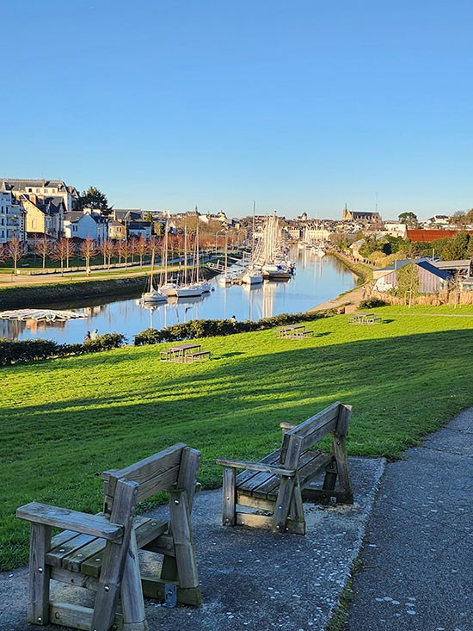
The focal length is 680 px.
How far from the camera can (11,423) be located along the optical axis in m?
16.6

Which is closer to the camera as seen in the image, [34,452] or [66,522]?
[66,522]

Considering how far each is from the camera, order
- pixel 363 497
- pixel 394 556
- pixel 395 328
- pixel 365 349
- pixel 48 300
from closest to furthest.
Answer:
pixel 394 556 → pixel 363 497 → pixel 365 349 → pixel 395 328 → pixel 48 300

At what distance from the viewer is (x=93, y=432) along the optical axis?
15.2 metres

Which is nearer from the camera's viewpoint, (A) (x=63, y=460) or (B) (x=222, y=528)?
(B) (x=222, y=528)

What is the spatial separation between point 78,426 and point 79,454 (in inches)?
152

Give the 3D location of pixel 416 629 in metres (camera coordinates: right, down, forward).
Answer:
(1.27, 2.21, 4.75)

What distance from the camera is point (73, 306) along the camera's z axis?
60781mm

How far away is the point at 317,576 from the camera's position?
215 inches

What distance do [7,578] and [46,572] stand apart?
113 centimetres

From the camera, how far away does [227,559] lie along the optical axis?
5.79m

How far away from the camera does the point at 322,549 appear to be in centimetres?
602

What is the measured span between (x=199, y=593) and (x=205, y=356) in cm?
2361

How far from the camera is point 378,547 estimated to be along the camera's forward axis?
624 centimetres

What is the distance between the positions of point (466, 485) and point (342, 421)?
210cm

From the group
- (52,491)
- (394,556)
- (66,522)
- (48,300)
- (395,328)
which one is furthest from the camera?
(48,300)

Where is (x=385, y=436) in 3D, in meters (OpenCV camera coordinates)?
(2.33, 1.88, 10.53)

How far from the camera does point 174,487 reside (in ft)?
16.3

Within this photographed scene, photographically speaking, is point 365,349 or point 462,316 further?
point 462,316

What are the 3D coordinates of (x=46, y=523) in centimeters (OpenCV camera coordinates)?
(-125, 136, 442)

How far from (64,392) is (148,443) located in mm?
9799

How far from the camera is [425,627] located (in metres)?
4.80

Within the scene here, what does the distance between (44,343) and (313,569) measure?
86.5ft
